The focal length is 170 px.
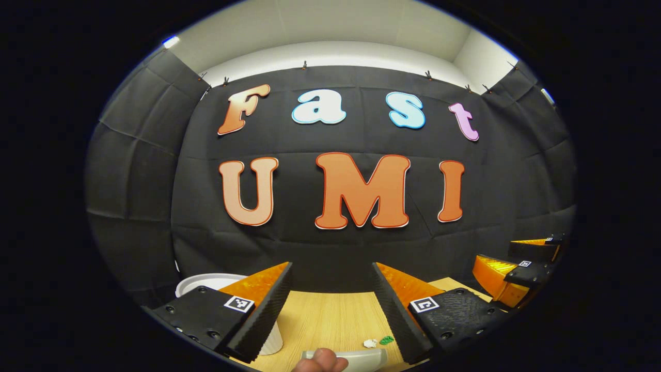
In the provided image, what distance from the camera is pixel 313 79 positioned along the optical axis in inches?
27.54

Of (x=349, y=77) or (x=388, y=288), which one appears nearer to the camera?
(x=388, y=288)

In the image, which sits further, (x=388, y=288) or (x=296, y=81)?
(x=296, y=81)

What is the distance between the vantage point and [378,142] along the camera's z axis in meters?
0.645

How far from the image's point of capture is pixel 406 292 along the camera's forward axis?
0.264ft

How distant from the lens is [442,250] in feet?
2.022

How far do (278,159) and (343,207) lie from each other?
33.7 cm

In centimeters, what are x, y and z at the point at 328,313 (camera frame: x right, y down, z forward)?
(-0.4, 55.0, 46.7)

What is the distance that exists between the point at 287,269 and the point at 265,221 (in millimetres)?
546

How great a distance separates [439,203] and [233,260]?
977 millimetres

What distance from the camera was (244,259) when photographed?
0.597 meters

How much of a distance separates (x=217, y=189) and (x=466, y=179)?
1216 millimetres

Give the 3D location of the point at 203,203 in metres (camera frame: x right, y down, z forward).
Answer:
(-0.589, 0.075, 0.606)

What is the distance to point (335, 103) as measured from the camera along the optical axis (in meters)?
0.664

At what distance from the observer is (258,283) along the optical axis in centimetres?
9.3

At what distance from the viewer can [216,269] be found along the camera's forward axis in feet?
1.908
